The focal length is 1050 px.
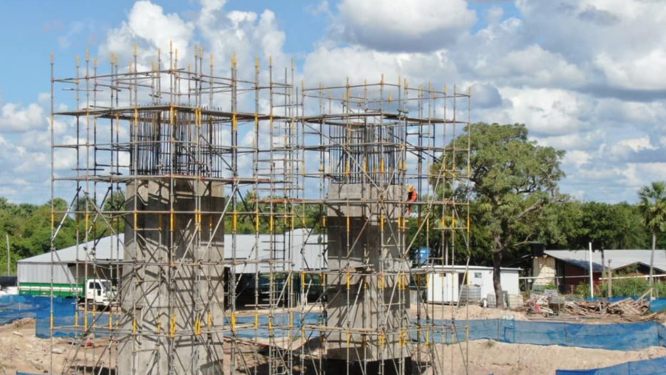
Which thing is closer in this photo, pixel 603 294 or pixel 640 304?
pixel 640 304

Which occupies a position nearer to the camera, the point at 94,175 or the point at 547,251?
the point at 94,175

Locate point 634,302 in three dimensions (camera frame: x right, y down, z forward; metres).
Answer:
(13.96, 5.36, 48.72)

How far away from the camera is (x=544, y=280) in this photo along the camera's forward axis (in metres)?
66.6

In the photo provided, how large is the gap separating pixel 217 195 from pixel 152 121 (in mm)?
2647

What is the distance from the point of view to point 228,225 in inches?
2507

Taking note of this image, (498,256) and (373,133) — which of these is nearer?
(373,133)

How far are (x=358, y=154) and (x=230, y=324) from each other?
22.1 ft

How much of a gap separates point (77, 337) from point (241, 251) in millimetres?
27096

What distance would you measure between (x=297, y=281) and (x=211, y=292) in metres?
20.8

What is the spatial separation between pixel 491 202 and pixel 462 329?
14.1 metres

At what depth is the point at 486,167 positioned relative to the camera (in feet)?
166

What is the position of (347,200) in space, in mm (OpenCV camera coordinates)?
(411, 374, 30407)

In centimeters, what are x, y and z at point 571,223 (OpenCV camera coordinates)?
(1290, 194, 5682)

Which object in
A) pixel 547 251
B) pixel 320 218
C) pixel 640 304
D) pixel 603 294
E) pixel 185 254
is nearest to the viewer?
pixel 185 254

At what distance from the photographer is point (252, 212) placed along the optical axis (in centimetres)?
2856

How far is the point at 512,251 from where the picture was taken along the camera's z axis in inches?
2785

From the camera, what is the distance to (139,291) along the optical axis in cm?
2722

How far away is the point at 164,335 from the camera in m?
27.0

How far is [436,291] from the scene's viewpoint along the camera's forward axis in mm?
57307

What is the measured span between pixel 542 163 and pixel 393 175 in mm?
21622

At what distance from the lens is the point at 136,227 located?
26984 millimetres

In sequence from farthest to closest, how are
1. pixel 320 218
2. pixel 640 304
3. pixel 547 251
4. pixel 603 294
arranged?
pixel 547 251
pixel 603 294
pixel 640 304
pixel 320 218
